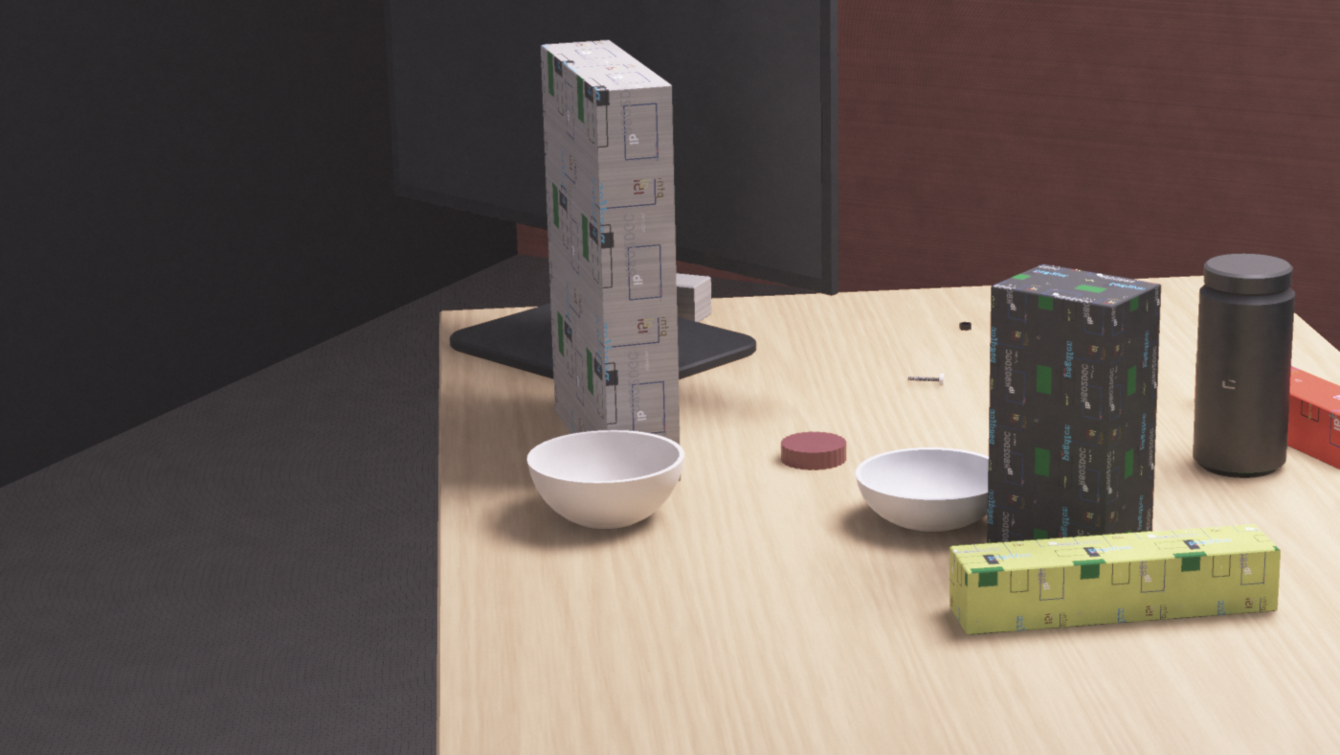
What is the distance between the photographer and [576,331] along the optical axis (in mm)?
1837

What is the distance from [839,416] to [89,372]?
3.113m

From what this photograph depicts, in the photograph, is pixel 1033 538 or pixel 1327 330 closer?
pixel 1033 538

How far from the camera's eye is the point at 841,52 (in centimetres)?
554.2

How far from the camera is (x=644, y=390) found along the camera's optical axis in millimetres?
1766

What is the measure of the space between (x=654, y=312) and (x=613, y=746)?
0.436 m

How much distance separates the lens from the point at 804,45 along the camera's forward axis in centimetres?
186.0

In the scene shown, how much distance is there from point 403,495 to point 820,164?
8.964ft

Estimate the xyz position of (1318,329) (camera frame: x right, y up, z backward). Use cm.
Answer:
(132.7, 9.9, -520.3)

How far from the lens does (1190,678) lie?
1458mm

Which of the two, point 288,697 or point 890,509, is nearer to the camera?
point 890,509

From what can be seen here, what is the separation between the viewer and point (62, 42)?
4.608m

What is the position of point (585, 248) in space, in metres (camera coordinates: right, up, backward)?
(-0.059, 0.090, -1.779)

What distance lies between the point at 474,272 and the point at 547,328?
383.2 cm

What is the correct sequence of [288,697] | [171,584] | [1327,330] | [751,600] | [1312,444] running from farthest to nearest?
[1327,330] → [171,584] → [288,697] → [1312,444] → [751,600]

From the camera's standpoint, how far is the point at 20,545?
4.330 m

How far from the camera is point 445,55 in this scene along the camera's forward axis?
2150 millimetres
